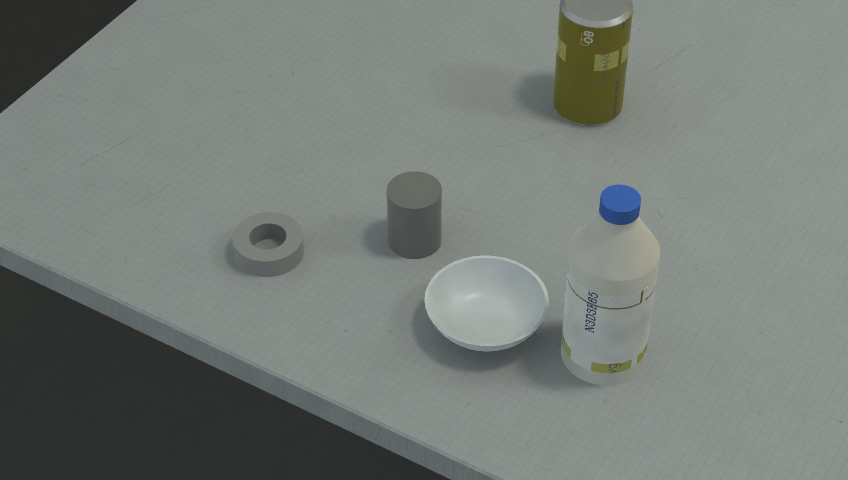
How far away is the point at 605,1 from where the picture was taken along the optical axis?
1.443m

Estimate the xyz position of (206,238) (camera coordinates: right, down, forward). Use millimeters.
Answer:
(-190, -1, 1403)

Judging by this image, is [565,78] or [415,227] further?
[565,78]

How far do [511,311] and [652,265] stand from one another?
0.547 feet

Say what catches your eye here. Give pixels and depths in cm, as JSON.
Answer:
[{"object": "bowl", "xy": [486, 302], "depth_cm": 134.1}]

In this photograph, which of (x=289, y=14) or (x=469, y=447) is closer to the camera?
(x=469, y=447)

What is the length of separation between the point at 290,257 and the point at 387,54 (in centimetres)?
30.8

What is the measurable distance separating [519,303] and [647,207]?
0.564 ft

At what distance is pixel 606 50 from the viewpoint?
4.729 ft

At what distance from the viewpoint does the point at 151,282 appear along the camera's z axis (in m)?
1.365

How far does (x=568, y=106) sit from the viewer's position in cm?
149.6

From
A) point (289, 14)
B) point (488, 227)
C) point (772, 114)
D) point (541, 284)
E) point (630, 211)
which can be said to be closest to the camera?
point (630, 211)

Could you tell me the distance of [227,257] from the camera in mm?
1386

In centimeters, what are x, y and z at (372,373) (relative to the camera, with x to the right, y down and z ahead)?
(-4.1, 10.7, 129.2)

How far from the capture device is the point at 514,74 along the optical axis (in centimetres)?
156.3

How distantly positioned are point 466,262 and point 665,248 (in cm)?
18.1

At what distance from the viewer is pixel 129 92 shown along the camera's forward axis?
1.546 m

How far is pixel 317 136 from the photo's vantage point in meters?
1.499
